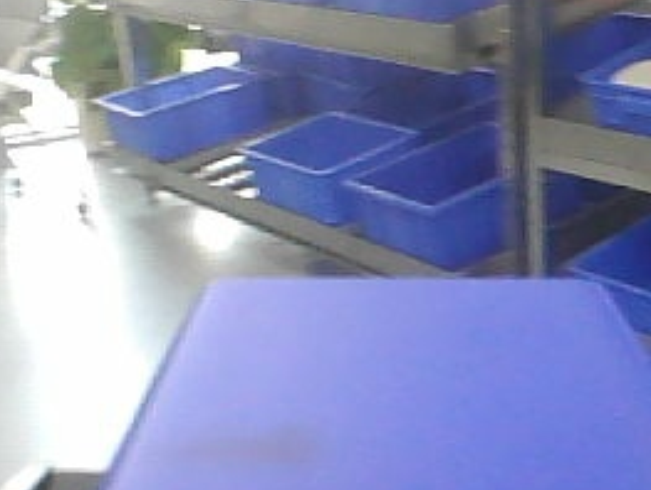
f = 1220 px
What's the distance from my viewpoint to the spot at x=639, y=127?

2.25 meters.

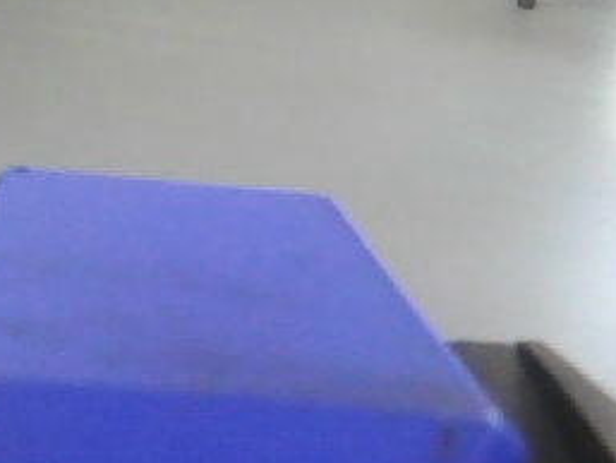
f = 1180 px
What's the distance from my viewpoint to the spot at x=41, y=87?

2.42 meters.

